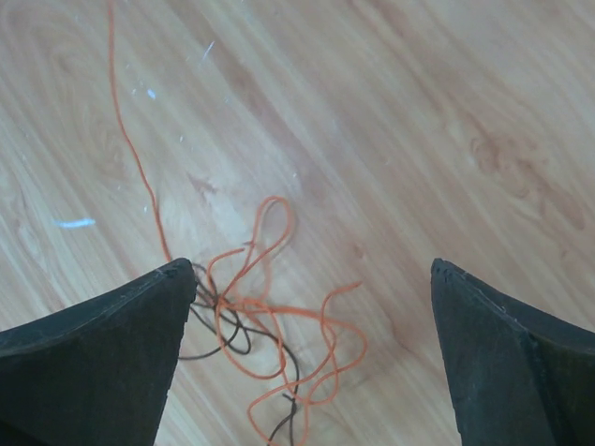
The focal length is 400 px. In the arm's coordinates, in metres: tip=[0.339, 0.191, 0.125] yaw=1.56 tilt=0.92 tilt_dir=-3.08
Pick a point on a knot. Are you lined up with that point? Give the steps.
Knot: pixel (220, 304)
Where the gripper would land if it went straight down: (332, 257)
Offset right in the image: about -0.075 m
Offset up in the image: about -0.032 m
Image right, in the arm's axes = (cos(yaw), sin(yaw)) = (cos(1.56), sin(1.56)) = (0.011, 1.000)
Image up, in the arm's axes = (-sin(yaw), cos(yaw)) = (-1.000, 0.011)
Move = offset right * image right + offset up * image up = -0.075 * (0.011, 1.000) + (-0.032) * (-1.000, 0.011) = (0.031, -0.075) m
Goal = tip + move = (0.339, 0.191) + (0.031, -0.075) = (0.370, 0.116) m
Distance to move = sqrt(0.031^2 + (-0.075)^2) = 0.081 m
Lined up (within 0.02 m)? 0.081 >= 0.02, so no
